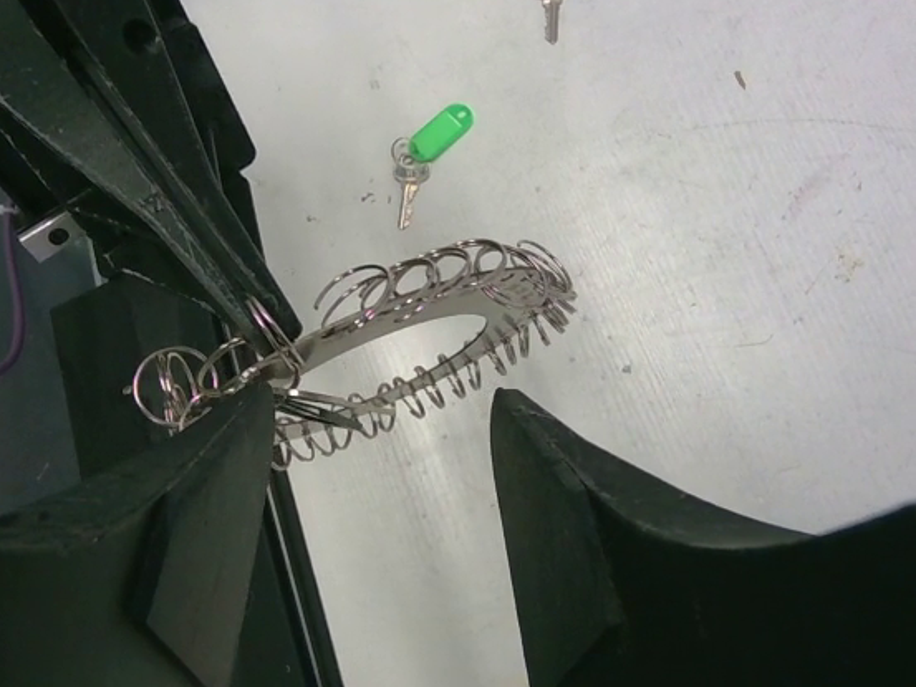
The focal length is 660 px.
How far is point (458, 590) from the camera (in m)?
0.383
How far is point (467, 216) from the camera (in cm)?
42.1
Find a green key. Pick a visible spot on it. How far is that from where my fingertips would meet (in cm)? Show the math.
Where the fingertips would meet: at (381, 402), depth ≈ 14.9 cm
Green key: at (448, 128), depth ≈ 42.8 cm
Ahead = object depth - fingertip depth = 42.8 - 14.9 = 27.9 cm
Right of the fingertips ≈ 3.8 cm
Down from the fingertips ≈ -14.5 cm
Total distance = sqrt(ahead^2 + right^2 + down^2) = sqrt(27.9^2 + 3.8^2 + (-14.5)^2) = 31.7 cm
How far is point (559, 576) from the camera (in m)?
0.091
